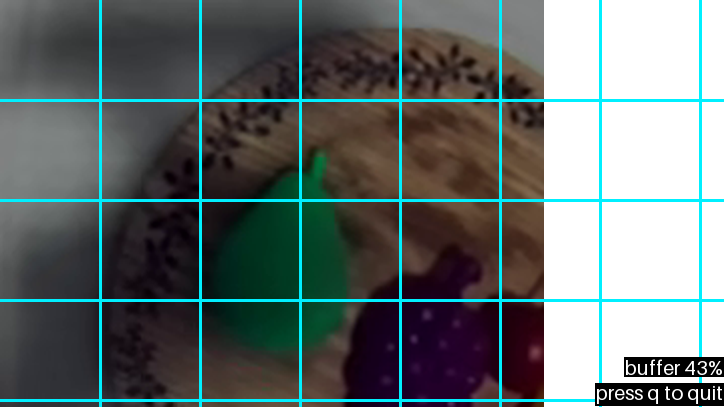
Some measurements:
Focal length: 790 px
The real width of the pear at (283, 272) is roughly 0.06 m.
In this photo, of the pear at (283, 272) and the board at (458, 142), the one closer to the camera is the pear.
